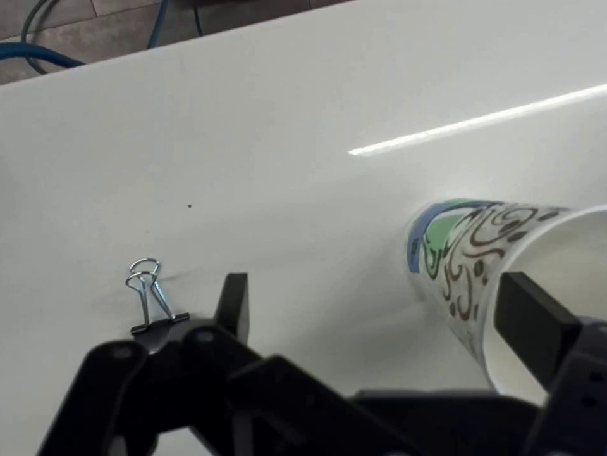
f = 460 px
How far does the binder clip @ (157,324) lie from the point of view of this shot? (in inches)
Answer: 10 inches
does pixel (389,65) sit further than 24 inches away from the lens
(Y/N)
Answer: N
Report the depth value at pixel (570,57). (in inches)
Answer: 11 inches
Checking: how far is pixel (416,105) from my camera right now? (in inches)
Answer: 10 inches
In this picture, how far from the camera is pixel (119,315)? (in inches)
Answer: 10 inches
